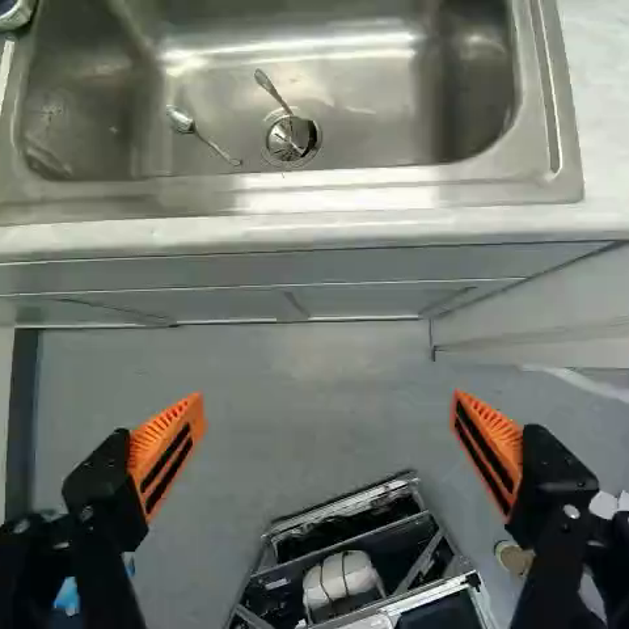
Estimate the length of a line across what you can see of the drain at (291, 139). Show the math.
Actual size ≈ 9.8 cm
Edges: (265, 138), (320, 141)
Size in pixels = √((320 - 265)² + (141 - 138)²) = 55 px
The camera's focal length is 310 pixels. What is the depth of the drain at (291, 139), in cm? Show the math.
Distance from the camera = focal length · actual size / size in pixels = 310 · 9.8 / 55 = 55.2 cm
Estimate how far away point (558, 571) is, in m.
0.09
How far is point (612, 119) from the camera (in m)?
0.29
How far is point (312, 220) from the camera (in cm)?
30.8
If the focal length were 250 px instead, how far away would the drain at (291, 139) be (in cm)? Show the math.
Distance from the camera = focal length · actual size / size in pixels = 250 · 9.8 / 55 = 44.5 cm
